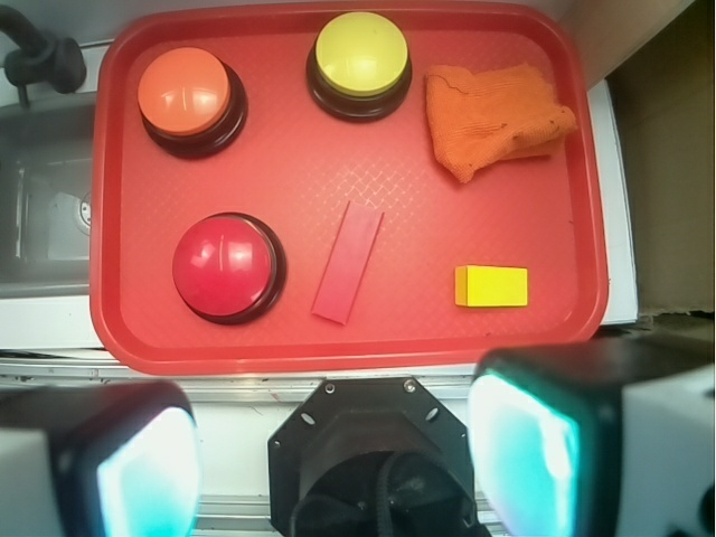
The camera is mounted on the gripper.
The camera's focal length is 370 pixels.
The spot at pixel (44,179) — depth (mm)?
304 mm
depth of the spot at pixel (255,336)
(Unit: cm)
29.5 cm
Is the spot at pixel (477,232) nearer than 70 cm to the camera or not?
yep
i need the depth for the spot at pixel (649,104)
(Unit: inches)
11.6 in
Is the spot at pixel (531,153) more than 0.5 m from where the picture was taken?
nope
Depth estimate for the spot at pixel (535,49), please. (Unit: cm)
32.0 cm
